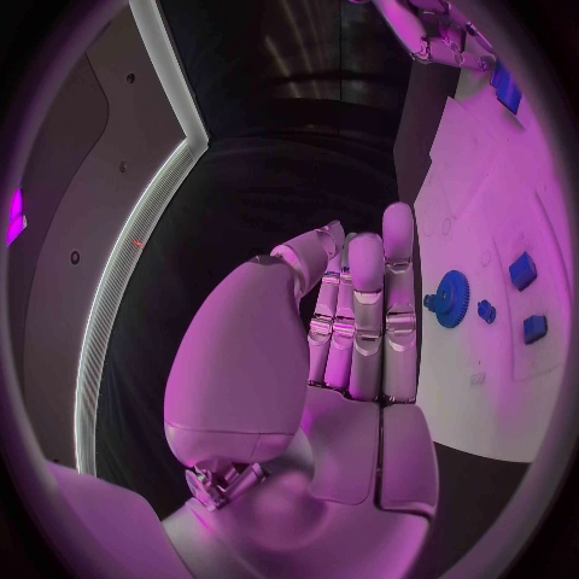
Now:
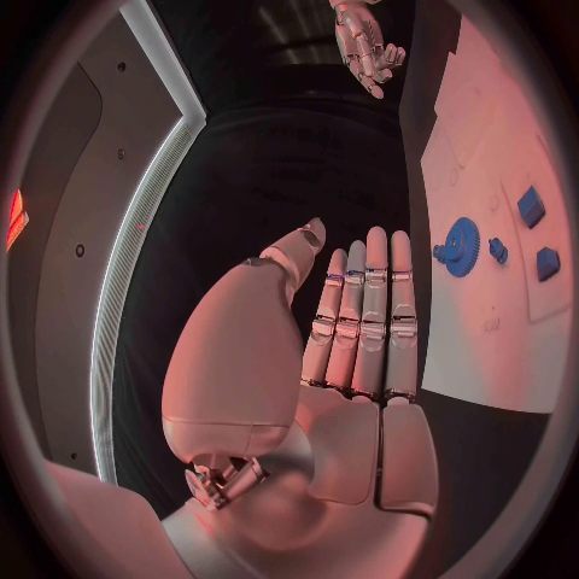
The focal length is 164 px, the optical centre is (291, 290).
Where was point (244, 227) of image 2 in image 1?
[239, 257]
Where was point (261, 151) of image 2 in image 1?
[259, 181]
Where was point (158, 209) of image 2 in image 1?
[155, 227]
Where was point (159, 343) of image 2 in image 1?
[148, 364]
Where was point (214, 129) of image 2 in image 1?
[215, 154]
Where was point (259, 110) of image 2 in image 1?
[260, 140]
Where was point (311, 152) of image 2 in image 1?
[308, 186]
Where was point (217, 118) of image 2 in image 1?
[219, 144]
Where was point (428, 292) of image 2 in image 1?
[418, 338]
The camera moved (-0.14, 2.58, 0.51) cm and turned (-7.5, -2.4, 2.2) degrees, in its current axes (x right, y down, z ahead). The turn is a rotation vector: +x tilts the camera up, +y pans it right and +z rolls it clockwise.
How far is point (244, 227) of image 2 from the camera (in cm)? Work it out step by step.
Same point in image 1: (239, 257)
Lens distortion: too large to triangulate
Depth by eye ≈ 77.1 cm
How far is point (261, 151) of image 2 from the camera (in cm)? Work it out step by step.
Same point in image 1: (259, 181)
Lens distortion: too large to triangulate
Depth by eye ≈ 87.1 cm
